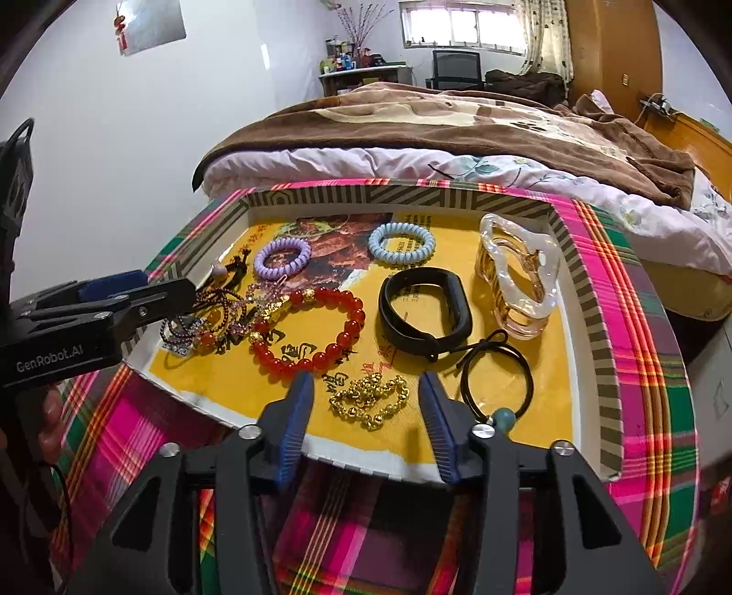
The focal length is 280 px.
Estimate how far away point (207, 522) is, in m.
0.10
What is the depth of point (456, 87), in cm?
181.1
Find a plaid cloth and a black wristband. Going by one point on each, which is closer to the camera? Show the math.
Plaid cloth: pixel (349, 532), depth ~ 10.2 cm
Black wristband: pixel (402, 335), depth ~ 15.1 cm
Compare the depths: 10.2 < 15.1
Answer: plaid cloth
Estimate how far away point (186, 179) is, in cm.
116.4
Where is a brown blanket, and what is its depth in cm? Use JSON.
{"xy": [364, 127], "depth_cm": 69.5}
